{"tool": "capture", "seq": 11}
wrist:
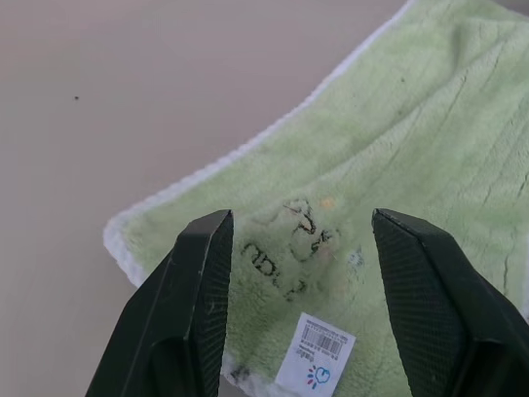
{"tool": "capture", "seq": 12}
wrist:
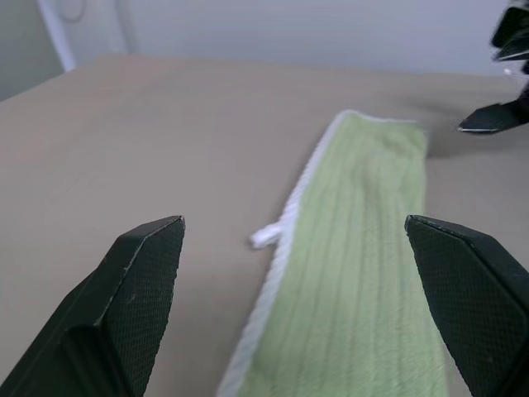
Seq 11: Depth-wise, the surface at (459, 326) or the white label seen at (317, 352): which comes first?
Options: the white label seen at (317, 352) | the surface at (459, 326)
the surface at (459, 326)
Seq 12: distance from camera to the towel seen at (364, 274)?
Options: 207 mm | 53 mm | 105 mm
207 mm
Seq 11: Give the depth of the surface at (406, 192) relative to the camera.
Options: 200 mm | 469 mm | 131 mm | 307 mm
200 mm
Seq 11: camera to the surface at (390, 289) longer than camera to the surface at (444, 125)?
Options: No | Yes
No
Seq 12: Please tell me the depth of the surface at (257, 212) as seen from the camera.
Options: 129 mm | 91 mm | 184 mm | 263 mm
263 mm
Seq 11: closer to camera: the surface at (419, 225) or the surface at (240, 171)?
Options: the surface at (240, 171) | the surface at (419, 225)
the surface at (419, 225)
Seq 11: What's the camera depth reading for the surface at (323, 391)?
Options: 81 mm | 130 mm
130 mm
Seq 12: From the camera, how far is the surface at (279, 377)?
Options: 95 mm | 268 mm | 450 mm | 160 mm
160 mm
